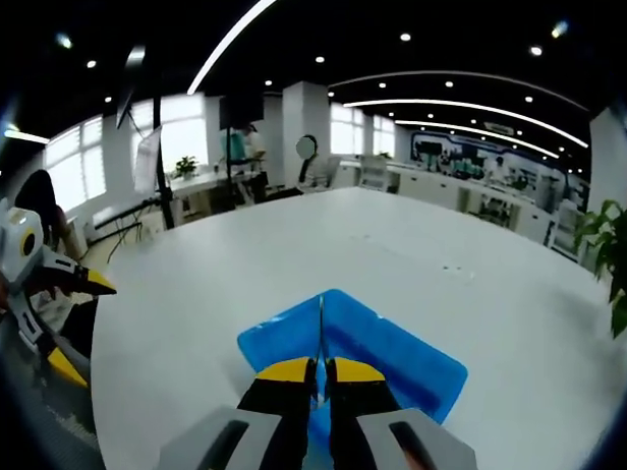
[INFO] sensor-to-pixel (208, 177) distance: 223 cm
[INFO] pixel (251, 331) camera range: 17 cm
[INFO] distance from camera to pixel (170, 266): 37 cm
